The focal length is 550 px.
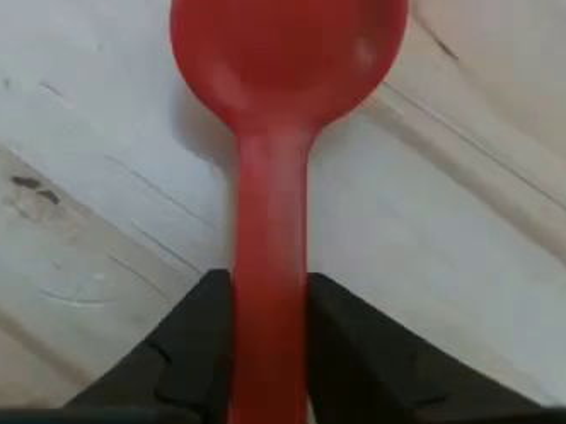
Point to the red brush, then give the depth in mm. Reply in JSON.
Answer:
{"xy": [277, 94], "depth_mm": 102}

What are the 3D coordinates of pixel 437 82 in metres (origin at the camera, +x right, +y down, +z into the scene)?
(0.030, -0.026, 0.113)

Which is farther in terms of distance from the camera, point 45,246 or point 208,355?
point 45,246

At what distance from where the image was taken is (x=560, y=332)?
0.371 feet

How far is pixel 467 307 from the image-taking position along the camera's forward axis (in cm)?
11.1

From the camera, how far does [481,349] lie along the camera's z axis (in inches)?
4.35

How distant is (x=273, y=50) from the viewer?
0.331 feet

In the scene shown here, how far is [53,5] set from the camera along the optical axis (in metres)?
0.102

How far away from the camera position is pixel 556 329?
11.3cm

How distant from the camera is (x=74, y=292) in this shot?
0.099 metres

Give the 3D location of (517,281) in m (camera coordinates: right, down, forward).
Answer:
(0.044, 0.013, 0.113)

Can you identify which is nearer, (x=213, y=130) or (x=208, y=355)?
(x=208, y=355)

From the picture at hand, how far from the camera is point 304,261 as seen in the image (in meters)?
0.100

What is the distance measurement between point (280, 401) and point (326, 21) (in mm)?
68

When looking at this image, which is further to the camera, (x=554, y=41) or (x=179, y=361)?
(x=554, y=41)

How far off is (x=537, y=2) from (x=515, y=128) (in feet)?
0.088

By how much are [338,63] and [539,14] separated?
0.046 m

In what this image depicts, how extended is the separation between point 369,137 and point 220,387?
0.192 feet
